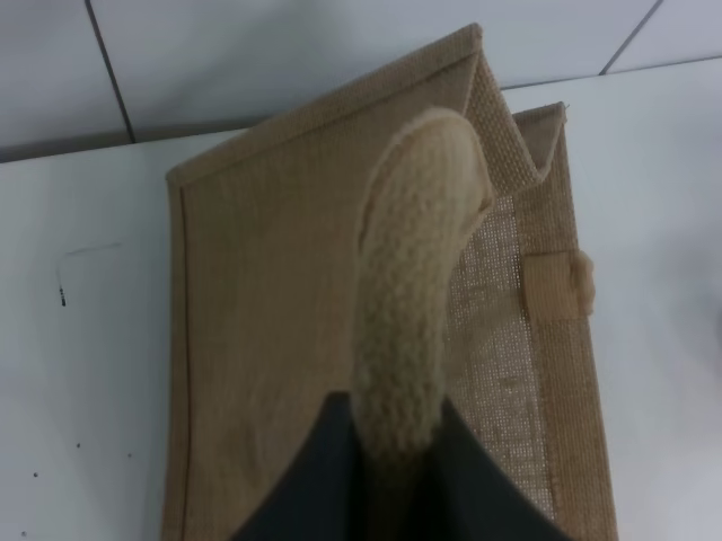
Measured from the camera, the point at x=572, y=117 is 59.3 centimeters away.
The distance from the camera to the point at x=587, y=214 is 57.0 centimeters.
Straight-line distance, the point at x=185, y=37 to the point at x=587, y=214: 34.2 centimeters.
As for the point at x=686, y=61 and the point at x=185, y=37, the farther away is the point at x=686, y=61.
